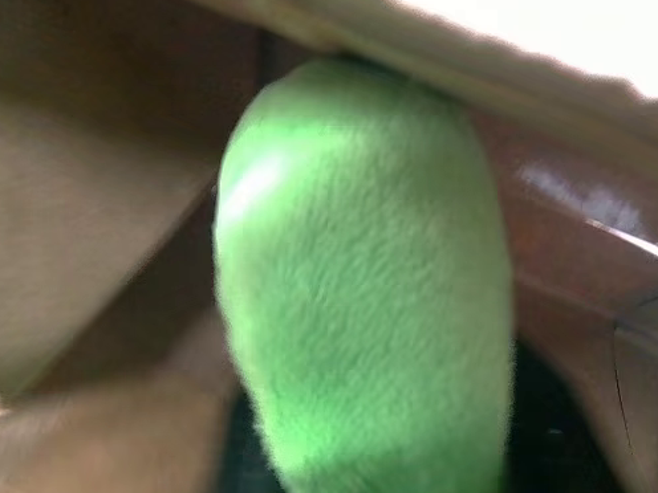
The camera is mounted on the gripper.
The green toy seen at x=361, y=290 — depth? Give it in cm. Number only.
5.7
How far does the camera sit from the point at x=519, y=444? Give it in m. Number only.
0.063
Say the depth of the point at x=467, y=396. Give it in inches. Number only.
2.2
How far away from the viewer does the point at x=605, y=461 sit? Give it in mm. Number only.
63
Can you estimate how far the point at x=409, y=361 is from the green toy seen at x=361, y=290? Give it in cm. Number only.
0.9
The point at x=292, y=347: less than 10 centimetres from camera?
Yes
